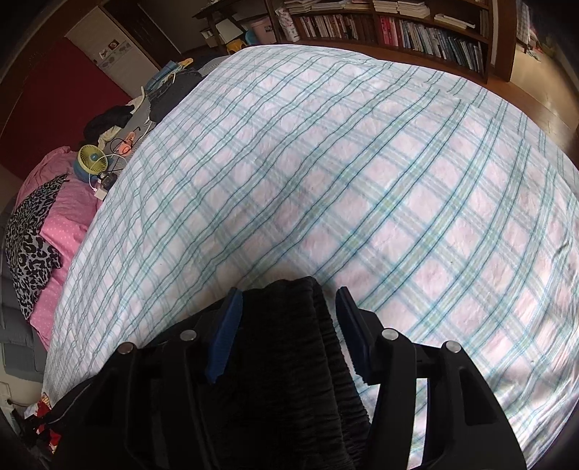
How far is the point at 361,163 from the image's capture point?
149 millimetres

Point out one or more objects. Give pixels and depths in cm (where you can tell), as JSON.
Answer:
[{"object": "pants", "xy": [285, 361], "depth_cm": 10.0}, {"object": "yellow fan", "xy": [92, 162]}, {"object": "plaid blanket", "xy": [325, 180], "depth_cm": 15.8}]

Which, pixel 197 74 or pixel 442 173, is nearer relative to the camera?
pixel 442 173

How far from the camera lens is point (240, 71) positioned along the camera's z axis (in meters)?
0.250

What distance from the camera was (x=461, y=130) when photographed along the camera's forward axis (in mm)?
124

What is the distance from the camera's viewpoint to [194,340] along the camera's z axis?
0.235 ft

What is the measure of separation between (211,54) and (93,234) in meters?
3.229

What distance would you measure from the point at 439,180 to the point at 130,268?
0.316 m

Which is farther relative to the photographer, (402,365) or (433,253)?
(433,253)

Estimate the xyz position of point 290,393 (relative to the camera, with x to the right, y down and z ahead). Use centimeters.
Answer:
(0.2, 7.6, 9.0)

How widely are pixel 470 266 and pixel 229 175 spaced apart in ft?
0.682

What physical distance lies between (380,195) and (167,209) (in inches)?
8.20

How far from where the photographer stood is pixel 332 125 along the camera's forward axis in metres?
0.171

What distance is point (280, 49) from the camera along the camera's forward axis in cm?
23.9

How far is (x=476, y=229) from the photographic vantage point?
104 mm

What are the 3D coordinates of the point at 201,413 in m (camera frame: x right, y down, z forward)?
(-0.023, 0.048, 0.044)

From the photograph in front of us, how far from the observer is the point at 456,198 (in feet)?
0.377

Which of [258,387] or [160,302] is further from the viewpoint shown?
[160,302]
